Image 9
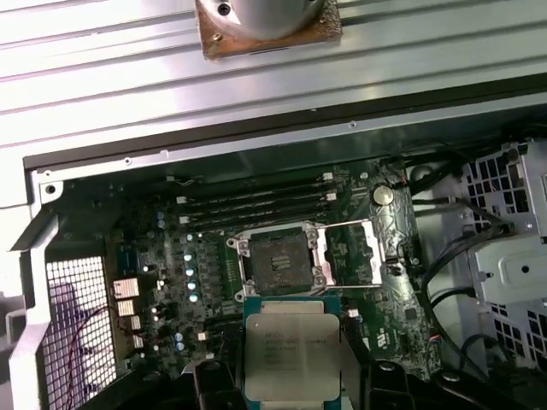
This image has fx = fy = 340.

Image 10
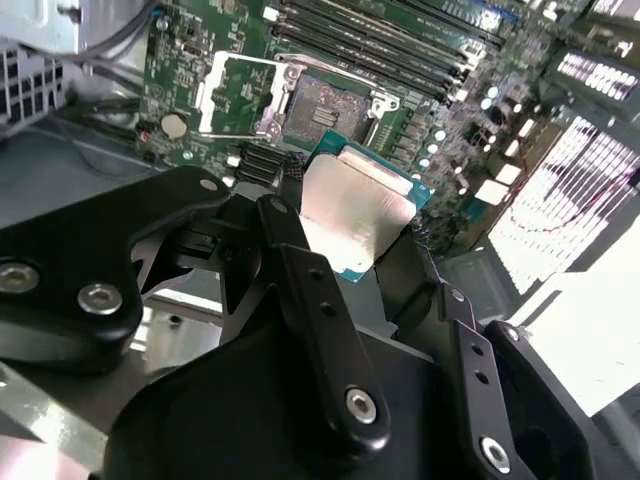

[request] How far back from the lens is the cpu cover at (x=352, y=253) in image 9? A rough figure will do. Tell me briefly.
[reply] It's about 35 cm away.
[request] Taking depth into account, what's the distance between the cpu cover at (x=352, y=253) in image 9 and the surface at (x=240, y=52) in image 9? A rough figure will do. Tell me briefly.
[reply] It's about 25 cm.
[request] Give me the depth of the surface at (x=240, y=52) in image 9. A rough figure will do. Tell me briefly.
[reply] The surface at (x=240, y=52) in image 9 sits about 38 cm away.
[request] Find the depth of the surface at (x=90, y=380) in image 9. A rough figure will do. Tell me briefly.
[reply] Around 27 cm.
